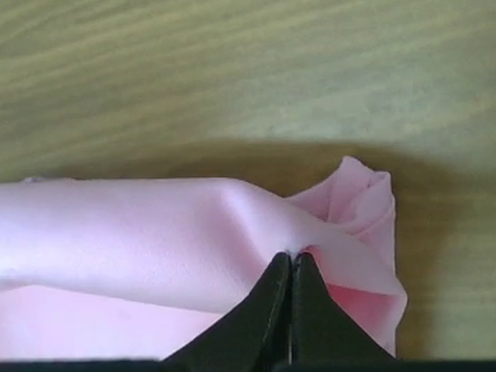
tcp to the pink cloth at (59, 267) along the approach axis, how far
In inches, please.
0.8 inches.
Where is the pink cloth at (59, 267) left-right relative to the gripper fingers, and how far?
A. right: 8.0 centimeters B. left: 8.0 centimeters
B
